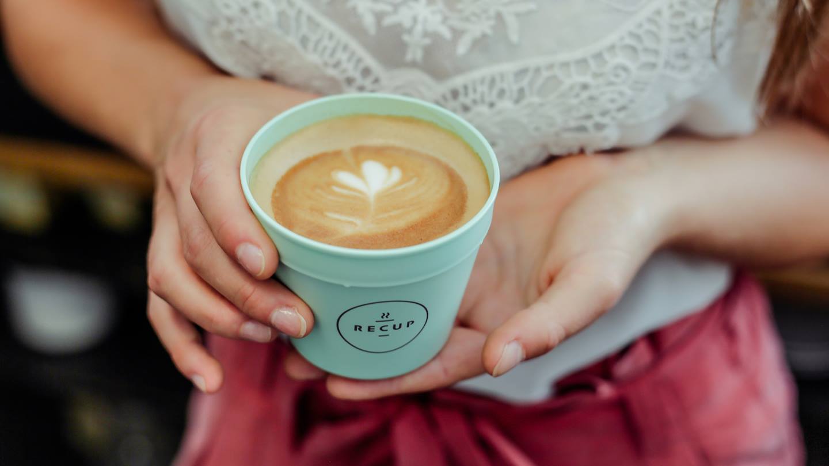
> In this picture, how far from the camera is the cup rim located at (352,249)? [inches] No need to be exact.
I'd say 13 inches.
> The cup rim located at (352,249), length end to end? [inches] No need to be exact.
About 3 inches, I think.
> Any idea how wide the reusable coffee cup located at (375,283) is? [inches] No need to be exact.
The reusable coffee cup located at (375,283): about 4 inches.
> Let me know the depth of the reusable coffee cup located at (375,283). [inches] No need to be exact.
Close to 13 inches.
